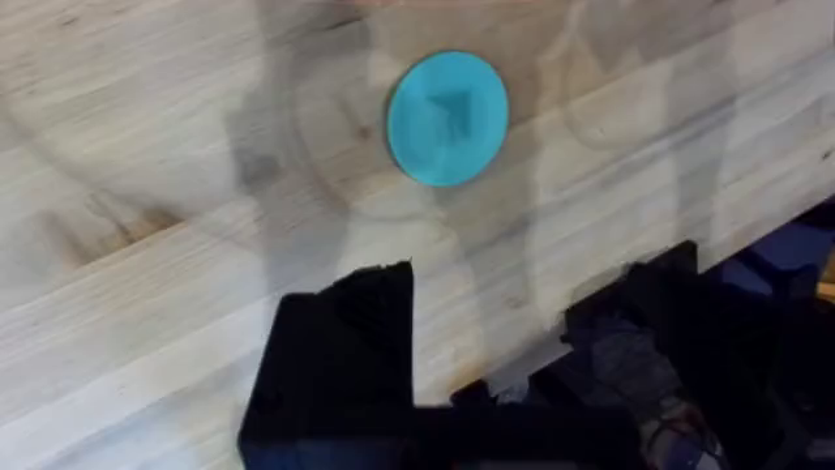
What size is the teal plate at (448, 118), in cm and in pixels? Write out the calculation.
Actual span: about 11.4 cm
Edges: (446, 51), (446, 186)
Apparent span = 186 - 51 = 135 px
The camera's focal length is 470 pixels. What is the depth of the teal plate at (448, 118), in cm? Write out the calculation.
Distance from the camera = focal length * actual span / apparent span = 470 * 11.4 / 135 = 39.7 cm
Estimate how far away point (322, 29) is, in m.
0.35
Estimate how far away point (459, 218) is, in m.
0.46
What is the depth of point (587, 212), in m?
0.52
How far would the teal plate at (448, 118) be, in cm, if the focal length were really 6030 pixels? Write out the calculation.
Distance from the camera = focal length * actual span / apparent span = 6030 * 11.4 / 135 = 509.2 cm
